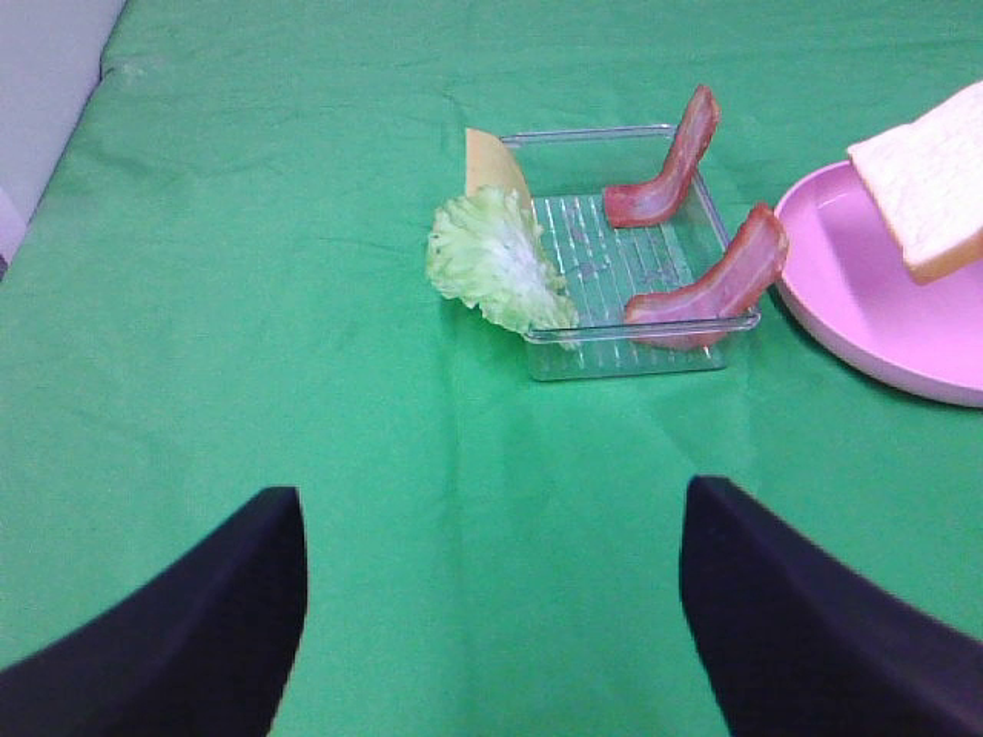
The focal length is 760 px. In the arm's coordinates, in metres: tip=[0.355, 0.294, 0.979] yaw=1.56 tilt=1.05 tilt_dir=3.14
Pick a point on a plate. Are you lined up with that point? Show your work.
Plate: pixel (913, 337)
Spot straight below the gripper: below the picture
Error right in the picture ≈ 0.263 m
Error up in the picture ≈ 0.241 m
Picture right, in the arm's axes = (cos(yaw), sin(yaw)) = (cos(1.56), sin(1.56)) = (0.011, 1.000)
Picture up, in the arm's axes = (-sin(yaw), cos(yaw)) = (-1.000, 0.011)
Move = error right * picture right + error up * picture up = 0.263 * (0.011, 1.000) + 0.241 * (-1.000, 0.011) = (-0.238, 0.266) m
Target = tip + move = (0.355, 0.294) + (-0.238, 0.266) = (0.117, 0.560) m
Distance to move = sqrt((-0.238)^2 + 0.266^2) = 0.357 m
Lined up (within 0.02 m)? 0.357 >= 0.02, so no
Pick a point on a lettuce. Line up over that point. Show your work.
Lettuce: pixel (486, 257)
Spot straight below the gripper: below the picture
Error right in the picture ≈ 0.002 m
Error up in the picture ≈ 0.259 m
Picture right, in the arm's axes = (cos(yaw), sin(yaw)) = (cos(1.56), sin(1.56)) = (0.011, 1.000)
Picture up, in the arm's axes = (-sin(yaw), cos(yaw)) = (-1.000, 0.011)
Move = error right * picture right + error up * picture up = 0.002 * (0.011, 1.000) + 0.259 * (-1.000, 0.011) = (-0.259, 0.005) m
Target = tip + move = (0.355, 0.294) + (-0.259, 0.005) = (0.096, 0.299) m
Distance to move = sqrt((-0.259)^2 + 0.005^2) = 0.259 m
Lined up to begin with (within 0.02 m)? 0.259 >= 0.02, so no
